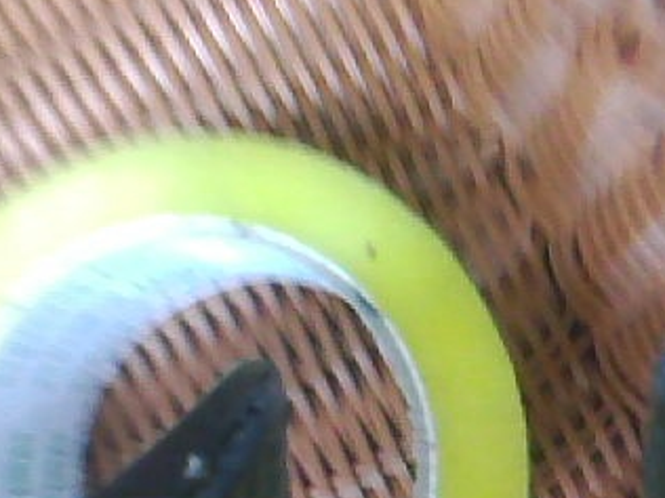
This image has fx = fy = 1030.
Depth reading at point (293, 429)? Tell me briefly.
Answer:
About 22.4 centimeters.
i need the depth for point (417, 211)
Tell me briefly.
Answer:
Its depth is about 22.3 centimeters.
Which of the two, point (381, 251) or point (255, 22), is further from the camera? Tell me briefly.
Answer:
point (255, 22)
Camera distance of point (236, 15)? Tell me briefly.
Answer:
23.6 centimeters from the camera.
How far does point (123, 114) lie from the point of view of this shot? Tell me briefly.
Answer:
23.8 centimeters.
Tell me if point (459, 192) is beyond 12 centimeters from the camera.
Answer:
Yep
